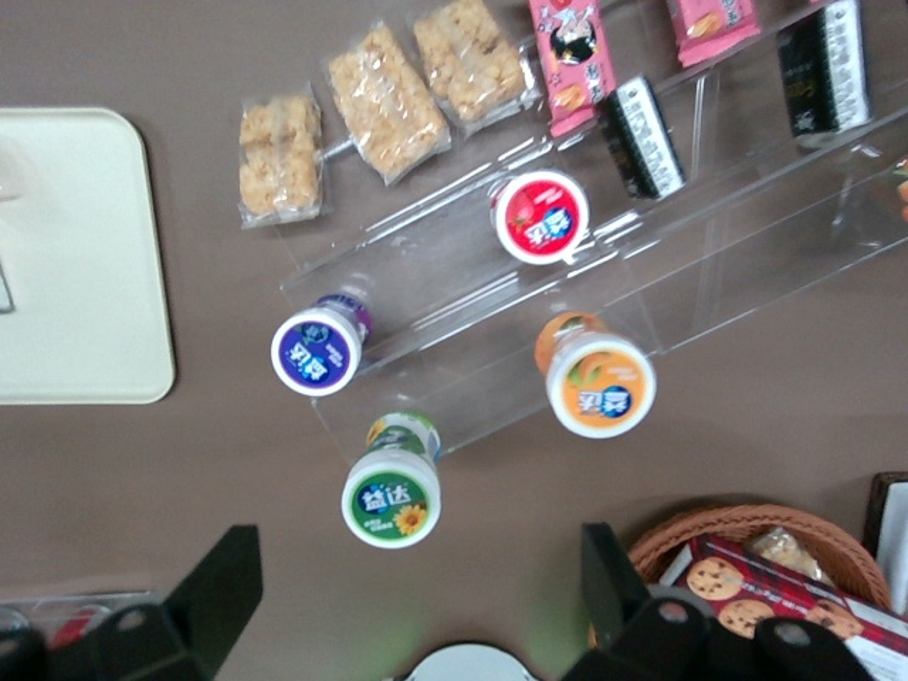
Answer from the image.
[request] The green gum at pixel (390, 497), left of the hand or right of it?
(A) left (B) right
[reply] (A) left
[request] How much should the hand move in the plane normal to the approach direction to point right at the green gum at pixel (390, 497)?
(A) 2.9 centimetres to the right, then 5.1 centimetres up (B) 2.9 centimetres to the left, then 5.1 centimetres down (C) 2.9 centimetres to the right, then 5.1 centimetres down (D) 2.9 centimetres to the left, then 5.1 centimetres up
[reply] (B) 2.9 centimetres to the left, then 5.1 centimetres down
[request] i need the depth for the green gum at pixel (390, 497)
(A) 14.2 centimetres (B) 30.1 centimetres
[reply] (B) 30.1 centimetres
